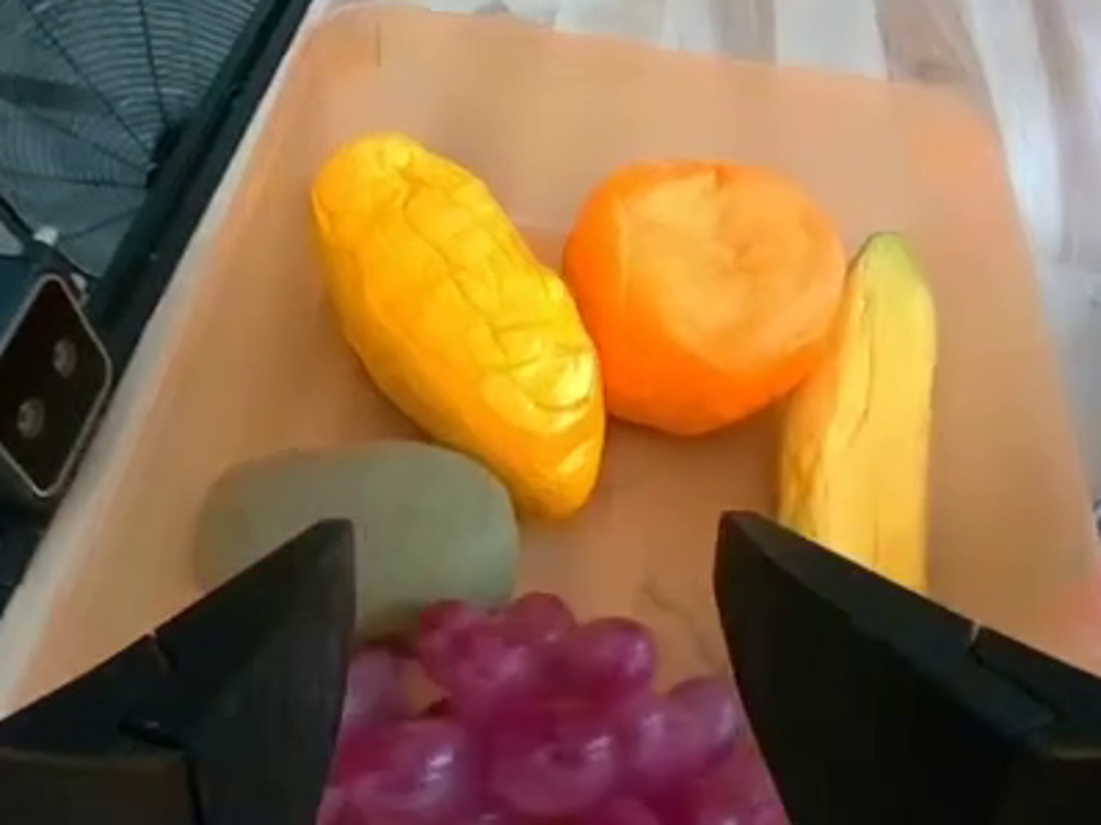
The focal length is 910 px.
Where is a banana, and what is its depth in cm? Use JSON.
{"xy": [859, 434], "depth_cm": 21.4}
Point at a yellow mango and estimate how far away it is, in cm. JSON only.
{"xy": [453, 324], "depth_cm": 21.1}
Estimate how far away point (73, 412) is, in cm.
22.2
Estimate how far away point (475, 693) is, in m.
0.15
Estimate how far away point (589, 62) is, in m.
0.25
